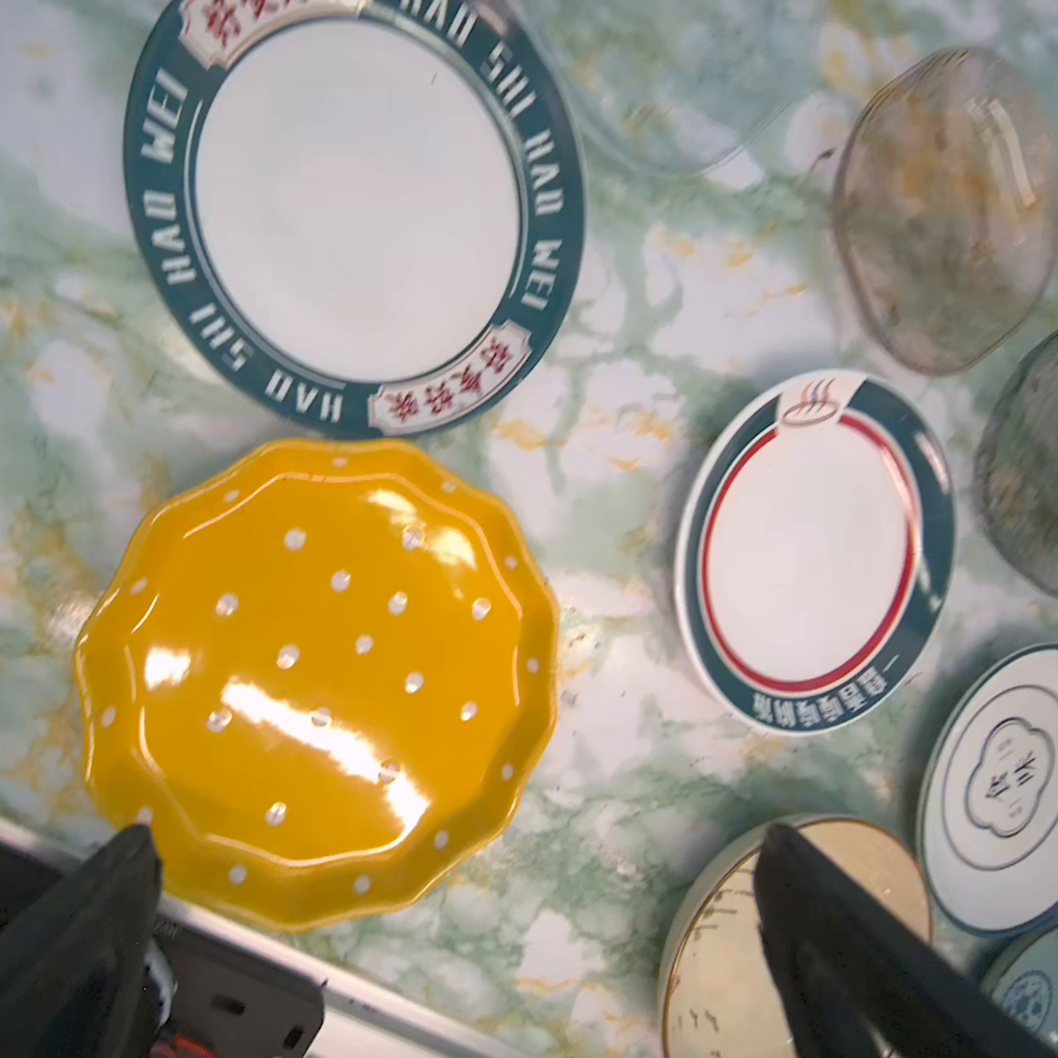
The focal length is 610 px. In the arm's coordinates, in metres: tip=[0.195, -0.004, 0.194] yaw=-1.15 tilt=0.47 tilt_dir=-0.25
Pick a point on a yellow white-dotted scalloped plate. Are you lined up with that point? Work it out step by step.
Yellow white-dotted scalloped plate: at (315, 649)
Where the gripper would land: (317, 592)
Error right in the image ≈ -0.001 m
Error up in the image ≈ -0.025 m
Image right, in the arm's axes = (cos(yaw), sin(yaw)) = (cos(-1.15), sin(-1.15)) = (0.408, -0.913)
Image up, in the arm's axes = (-sin(yaw), cos(yaw)) = (0.913, 0.408)
Move = error right × image right + error up × image up = -0.001 × (0.408, -0.913) + (-0.025) × (0.913, 0.408) = (-0.023, -0.009) m
New position = tip + move = (0.195, -0.004) + (-0.023, -0.009) = (0.172, -0.013) m
Distance to move = √((-0.023)² + (-0.009)²) = 0.025 m
Lined up (within 0.02 m)? 0.025 ≥ 0.02, so no
